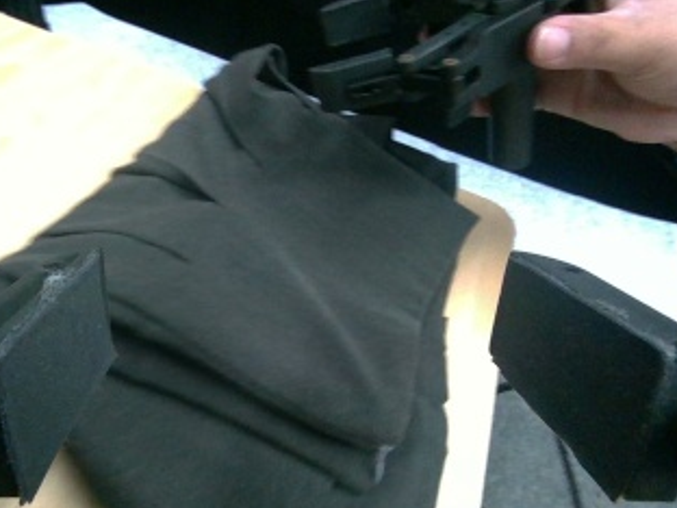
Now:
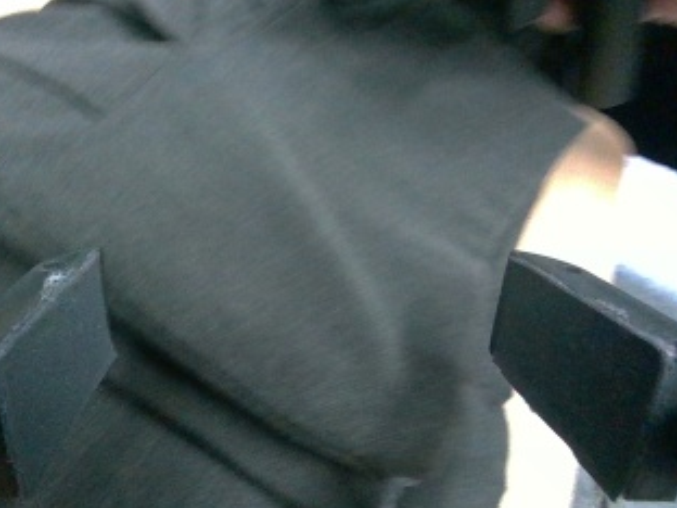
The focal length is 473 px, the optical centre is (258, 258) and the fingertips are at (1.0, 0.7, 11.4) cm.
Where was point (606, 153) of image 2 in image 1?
[497, 231]
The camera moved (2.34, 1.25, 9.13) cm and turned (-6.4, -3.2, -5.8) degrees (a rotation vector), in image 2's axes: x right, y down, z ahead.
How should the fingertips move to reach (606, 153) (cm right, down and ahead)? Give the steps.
In image 1: (497, 231)
Lens distortion: small
Without the rotation = (497, 231) rotated by (6.4, 3.2, 5.8) degrees = (538, 203)
Parallax in x = 538 − 606 = -68 px
Pixels from centre = 538 − 258 = 280 px
Depth = (focal length × move right − pixels from centre × move ahead) ÷ parallax = (473 × 2.34 − 280 × 9.13) ÷ (-68) = (1106.82 − 2556.4) ÷ (-68) = -1449.58 ÷ (-68) = 21.3 cm
Right of the camera ≈ 15.9 cm
Down from the camera ≈ -4.8 cm
Offset = (right, down, depth) − fingertips = (15.9, -4.8, 21.3) − (1.0, 0.7, 11.4) = (14.9, -5.5, 9.9) cm
Between the fingers? no
